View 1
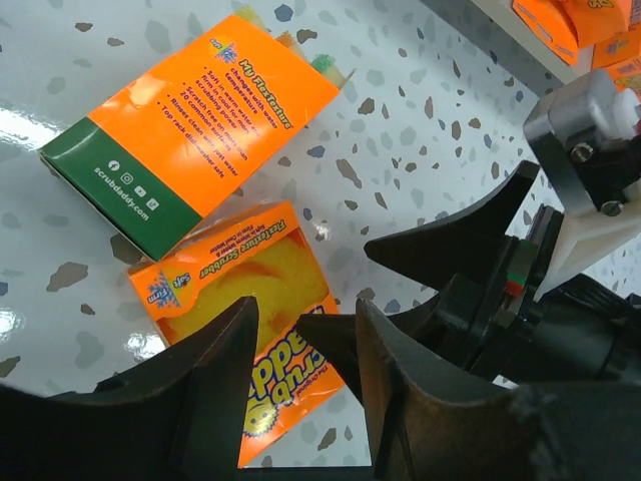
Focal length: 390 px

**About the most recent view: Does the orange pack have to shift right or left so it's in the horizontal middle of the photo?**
right

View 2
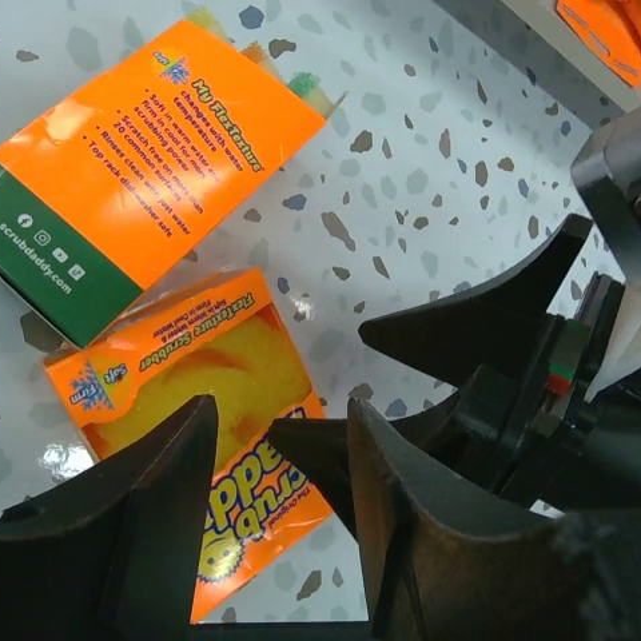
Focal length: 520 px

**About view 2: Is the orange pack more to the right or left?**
left

